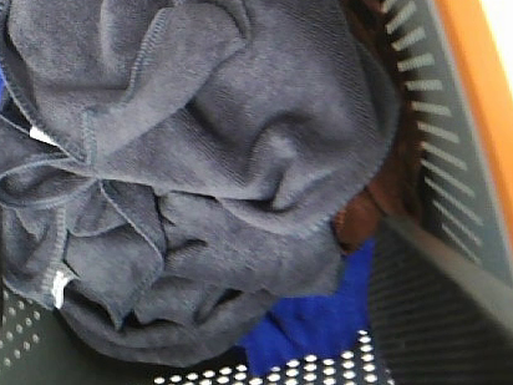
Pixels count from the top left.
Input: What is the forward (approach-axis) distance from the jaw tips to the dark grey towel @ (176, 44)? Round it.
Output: 15 cm from the fingertips.
